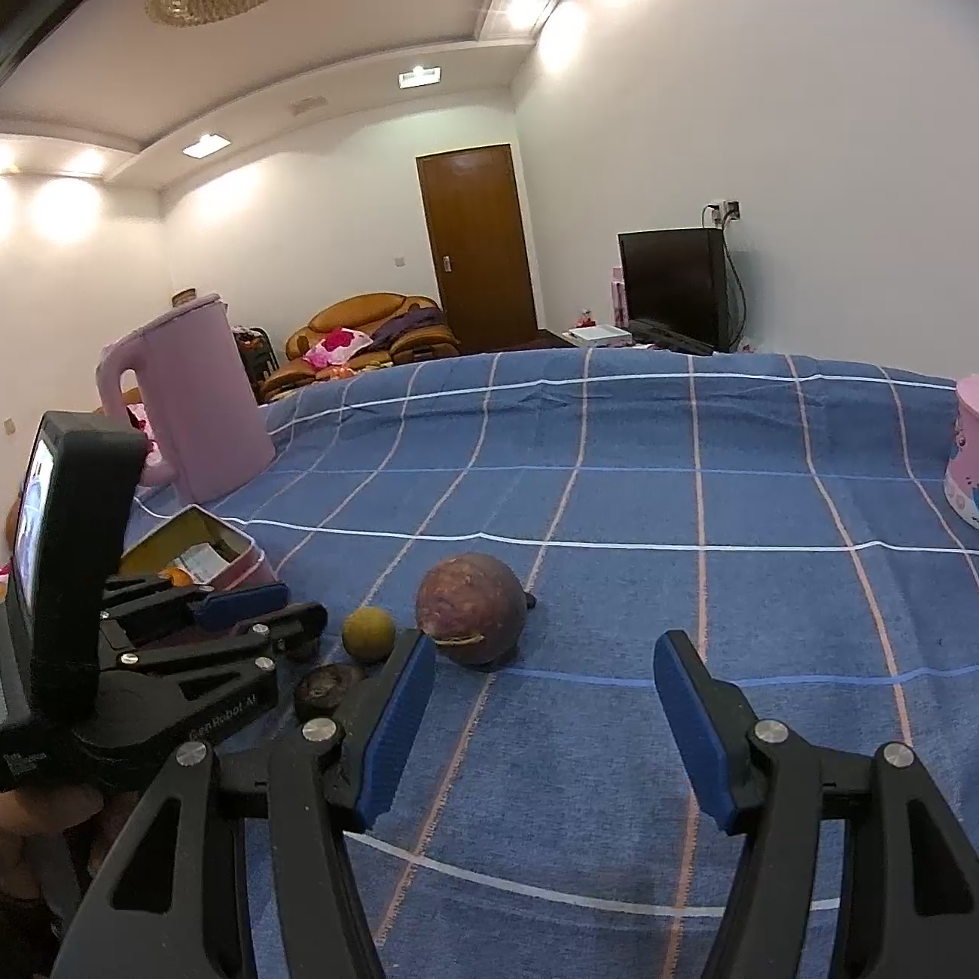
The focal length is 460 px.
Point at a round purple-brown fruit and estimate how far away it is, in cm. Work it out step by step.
Pixel: (471, 603)
Edges: (435, 565), (511, 650)
Size in pixels = √((511 − 435)² + (650 − 565)²) = 114 px
Real size ≈ 4.8 cm
Depth = focal length × real size ÷ size in pixels = 460 × 4.8 ÷ 114 = 19.4 cm
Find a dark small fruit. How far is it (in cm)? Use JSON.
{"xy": [324, 688], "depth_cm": 16.8}
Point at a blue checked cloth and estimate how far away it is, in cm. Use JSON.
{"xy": [763, 507], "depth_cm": 26.7}
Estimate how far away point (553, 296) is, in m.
3.77
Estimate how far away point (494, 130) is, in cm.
318.1
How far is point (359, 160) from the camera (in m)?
3.02
